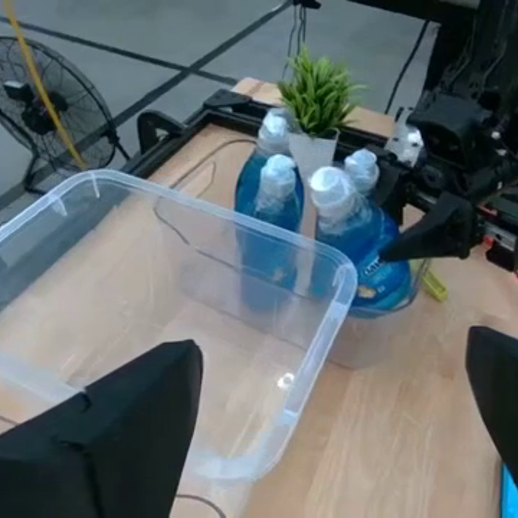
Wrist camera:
1. left or right of the jaws: the cap at (x=333, y=189)
right
2. left or right of the jaws: the bottle at (x=356, y=228)
right
3. How far is the bottle at (x=356, y=228) beyond where the jaws currently end, along the gripper axis (inches)?
~11.2 inches
4. What distance separates the cap at (x=333, y=189) from the camera (inches)?
~14.5 inches
